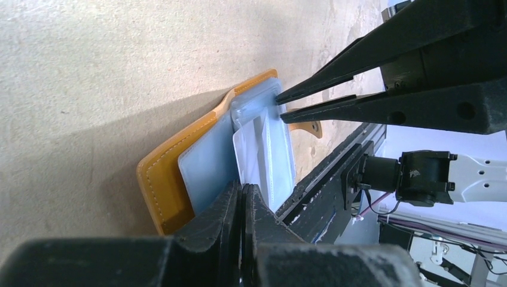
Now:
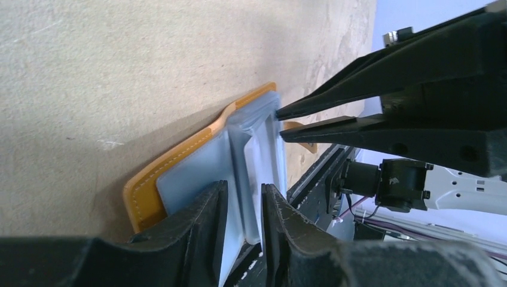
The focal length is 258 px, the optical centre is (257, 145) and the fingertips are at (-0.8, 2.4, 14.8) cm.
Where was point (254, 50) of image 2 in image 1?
[252, 37]
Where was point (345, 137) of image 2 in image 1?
[343, 111]
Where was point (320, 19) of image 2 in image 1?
[324, 9]
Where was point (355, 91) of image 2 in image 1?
[351, 66]
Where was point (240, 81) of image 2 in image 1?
[237, 67]
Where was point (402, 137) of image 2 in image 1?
[400, 105]
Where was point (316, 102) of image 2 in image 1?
[313, 82]
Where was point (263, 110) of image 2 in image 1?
[264, 97]
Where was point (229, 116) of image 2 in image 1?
[230, 103]
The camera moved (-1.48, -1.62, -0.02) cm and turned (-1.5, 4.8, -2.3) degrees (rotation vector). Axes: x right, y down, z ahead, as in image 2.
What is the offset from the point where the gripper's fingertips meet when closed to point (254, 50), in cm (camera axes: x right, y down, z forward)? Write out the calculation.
Match in image 1: (252, 37)
Lens distortion: small
With the camera's turn undone = (252, 37) rotated by (1.5, -4.8, 2.3) degrees = (235, 28)
Shift in y = 28 − 50 = -22 px
Pixels from centre = 28 − 145 = -117 px
Depth = (focal length × move down − pixels from centre × move ahead) / shift = (258 × (-1.62) − (-117) × (-0.02)) / (-22) = (-417.96 − 2.34) / (-22) = -420.3 / (-22) = 19.1 cm
Right of the camera = (x − centre x) × depth / focal length = (254 − 257) × 19.1 / 258 = -0.2 cm
Down from the camera = (y − centre y) × depth / focal length = (50 − 145) × 19.1 / 258 = -7.0 cm
Offset = (right, down, depth) − fingertips = (-0.2, -7.0, 19.1) − (-0.8, 2.4, 14.8) = (0.6, -9.4, 4.3) cm
Would closing now pinch that exact spot? no
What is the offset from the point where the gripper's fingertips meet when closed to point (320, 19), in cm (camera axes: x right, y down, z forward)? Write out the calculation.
Match in image 1: (324, 9)
Lens distortion: small
With the camera's turn undone = (324, 9) rotated by (1.5, -4.8, 2.3) degrees = (308, 5)
Shift in y = 5 − 19 = -14 px
Pixels from centre = 5 − 145 = -140 px
Depth = (focal length × move down − pixels from centre × move ahead) / shift = (258 × (-1.62) − (-140) × (-0.02)) / (-14) = (-417.96 − 2.8) / (-14) = -420.76 / (-14) = 30.1 cm
Right of the camera ≈ 7.5 cm
Down from the camera ≈ -14.9 cm
Offset = (right, down, depth) − fingertips = (7.5, -14.9, 30.1) − (-0.8, 2.4, 14.8) = (8.3, -17.3, 15.3) cm
Would closing now pinch that exact spot? no
